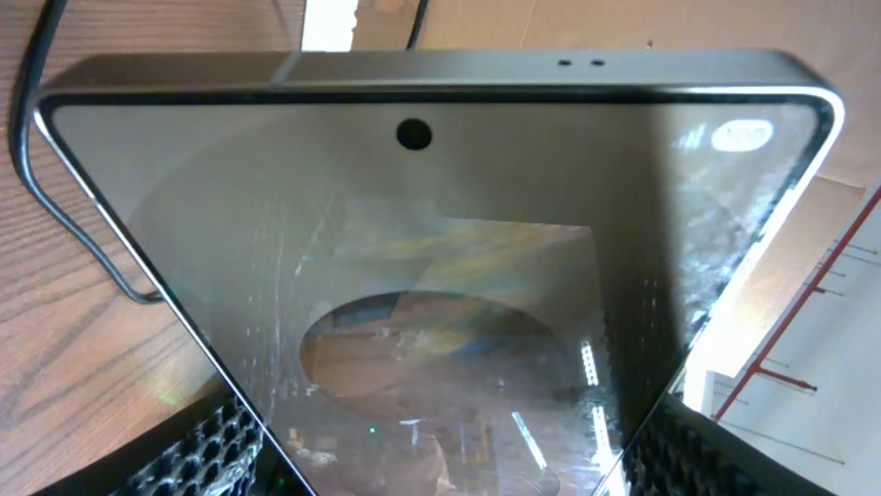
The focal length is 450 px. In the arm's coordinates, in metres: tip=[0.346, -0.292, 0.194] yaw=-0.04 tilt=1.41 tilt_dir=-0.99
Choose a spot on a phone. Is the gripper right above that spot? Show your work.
Phone: at (442, 233)
Going straight down, the gripper lands at: (439, 407)
Error right in the picture ≈ 0.028 m
Error up in the picture ≈ 0.038 m
Picture right, in the arm's axes = (cos(yaw), sin(yaw)) = (cos(-0.04), sin(-0.04)) = (0.999, -0.040)
Picture up, in the arm's axes = (-sin(yaw), cos(yaw)) = (0.040, 0.999)
Move = error right * picture right + error up * picture up = 0.028 * (0.999, -0.040) + 0.038 * (0.040, 0.999) = (0.029, 0.037) m
Goal = tip + move = (0.346, -0.292) + (0.029, 0.037) = (0.375, -0.255) m
Distance to move = sqrt(0.029^2 + 0.037^2) = 0.047 m
Lined up (within 0.02 m)? 0.047 >= 0.02, so no
